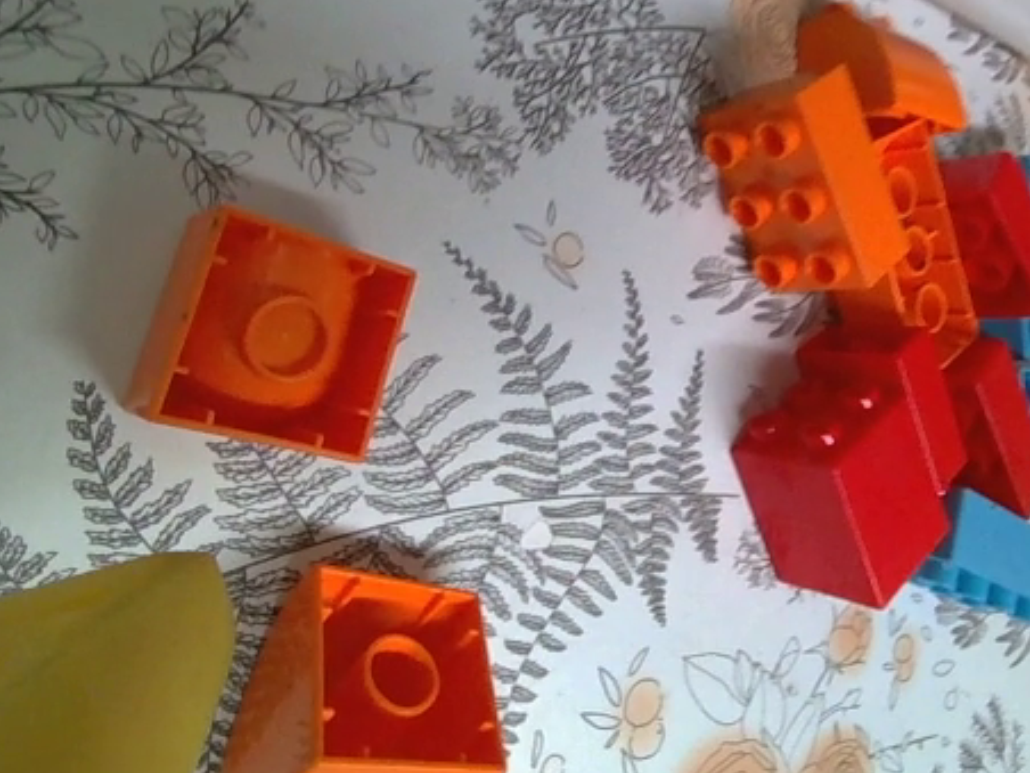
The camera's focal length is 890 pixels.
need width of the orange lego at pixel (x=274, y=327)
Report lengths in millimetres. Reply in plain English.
The true width of the orange lego at pixel (x=274, y=327) is 34 mm.
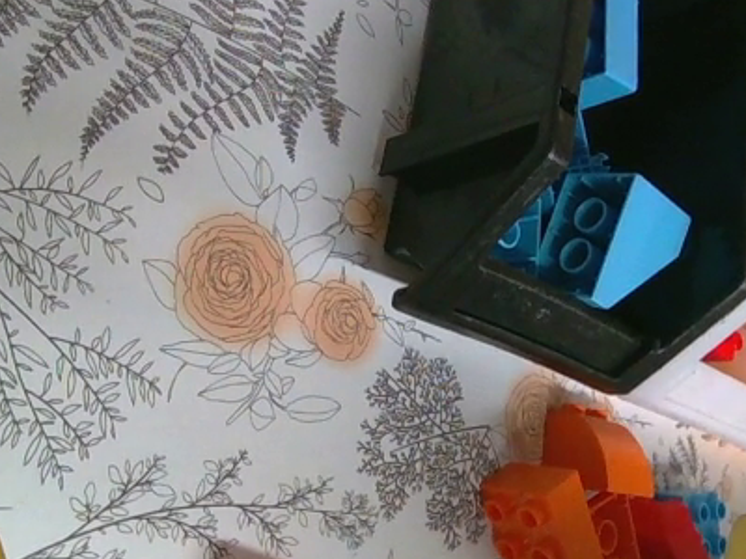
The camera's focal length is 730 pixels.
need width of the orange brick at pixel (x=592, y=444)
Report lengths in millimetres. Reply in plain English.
The true width of the orange brick at pixel (x=592, y=444) is 41 mm.
